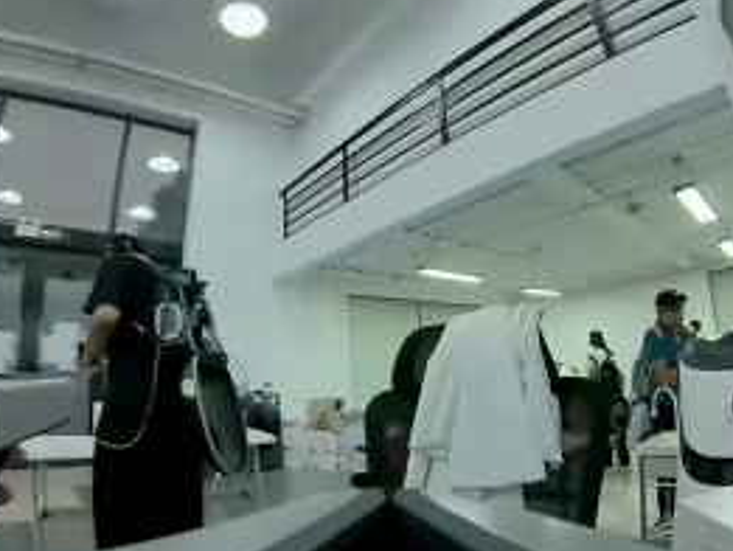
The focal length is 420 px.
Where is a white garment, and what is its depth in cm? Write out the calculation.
Position in the image: (492, 397)
Edge pixels: (419, 400), (554, 400)
Size in the image = 554 - 419 = 135 px
Actual size ≈ 25.6 cm
Distance = focal length × actual size / size in the image = 420 × 25.6 / 135 = 79.6 cm
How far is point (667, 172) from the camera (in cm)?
331.2
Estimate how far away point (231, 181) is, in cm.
482.6
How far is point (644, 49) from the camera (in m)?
2.190
